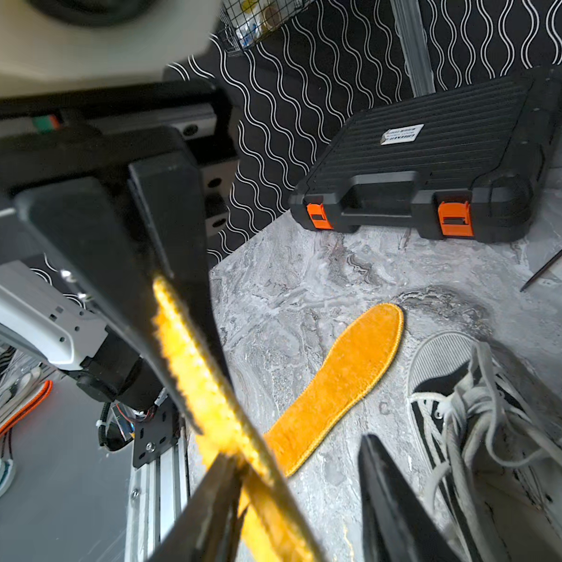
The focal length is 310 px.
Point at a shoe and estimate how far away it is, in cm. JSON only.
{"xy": [528, 508], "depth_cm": 22.6}
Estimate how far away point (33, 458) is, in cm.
57.2
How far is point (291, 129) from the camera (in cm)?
70.6
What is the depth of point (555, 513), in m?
0.215
